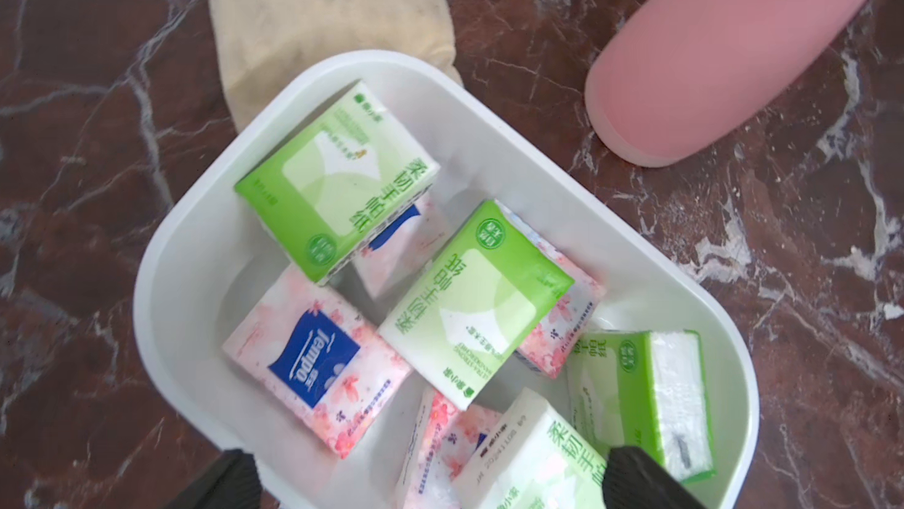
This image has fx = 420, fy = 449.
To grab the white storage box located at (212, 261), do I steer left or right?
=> left
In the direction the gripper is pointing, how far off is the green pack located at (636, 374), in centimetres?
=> 6.5 cm
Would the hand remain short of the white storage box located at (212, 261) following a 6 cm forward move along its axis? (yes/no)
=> yes
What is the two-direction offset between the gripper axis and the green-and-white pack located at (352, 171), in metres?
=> 0.033 m left; 0.030 m up
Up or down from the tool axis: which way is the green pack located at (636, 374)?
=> down
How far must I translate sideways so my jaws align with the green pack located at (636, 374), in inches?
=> 3.3 in right
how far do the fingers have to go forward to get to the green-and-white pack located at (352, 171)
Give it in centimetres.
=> 10.9 cm
